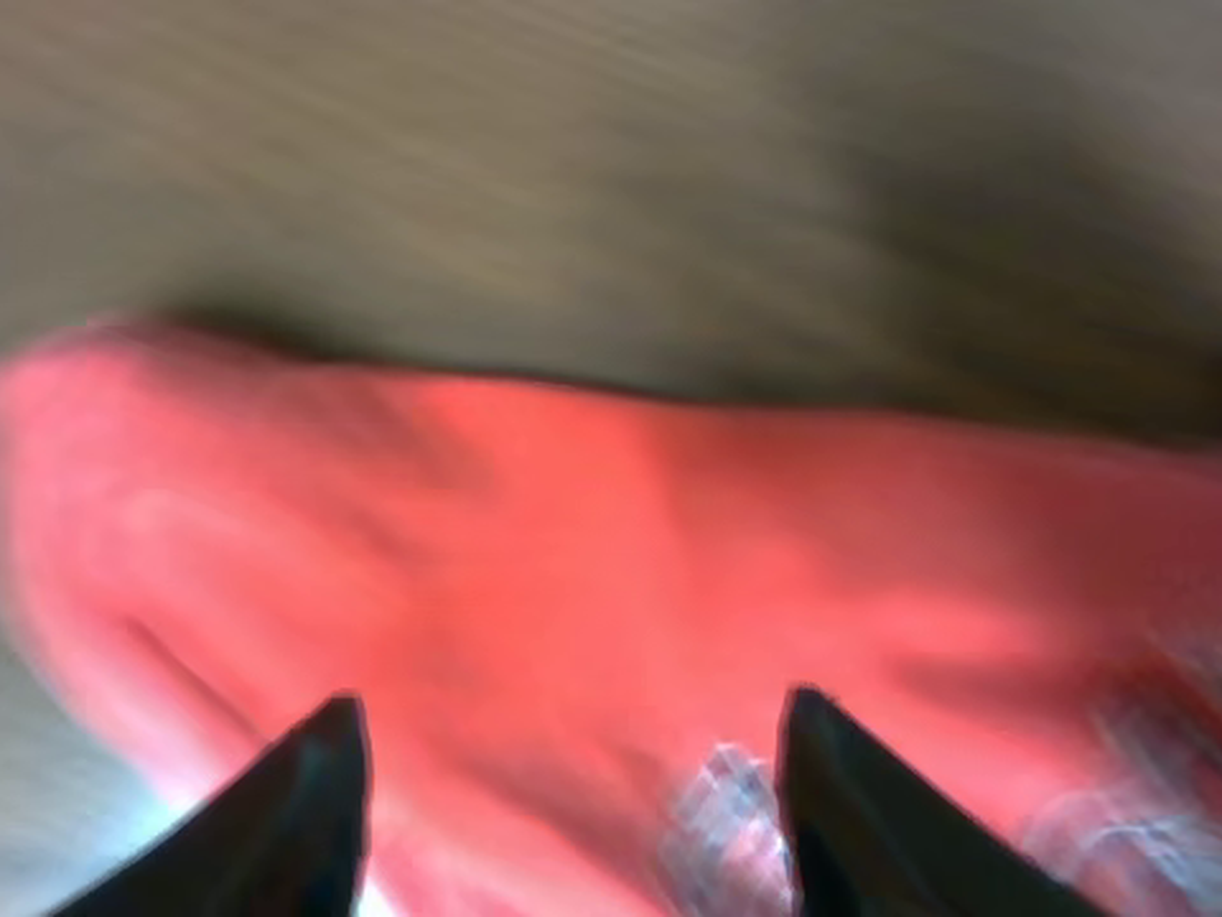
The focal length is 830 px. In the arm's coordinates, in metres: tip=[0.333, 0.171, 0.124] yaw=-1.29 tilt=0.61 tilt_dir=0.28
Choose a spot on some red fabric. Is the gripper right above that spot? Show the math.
Red fabric: pixel (566, 564)
Going straight down, the gripper lands at: (570, 670)
Gap right in the picture ≈ -0.001 m
Gap up in the picture ≈ 0.028 m
Picture right, in the arm's axes = (cos(yaw), sin(yaw)) = (cos(-1.29), sin(-1.29)) = (0.277, -0.961)
Picture up, in the arm's axes = (-sin(yaw), cos(yaw)) = (0.961, 0.277)
Move = gap right × picture right + gap up × picture up = -0.001 × (0.277, -0.961) + 0.028 × (0.961, 0.277) = (0.027, 0.009) m
Target = tip + move = (0.333, 0.171) + (0.027, 0.009) = (0.360, 0.180) m
Length of the move = √(0.027² + 0.009²) = 0.028 m
Lined up (within 0.02 m)? 0.028 ≥ 0.02, so no
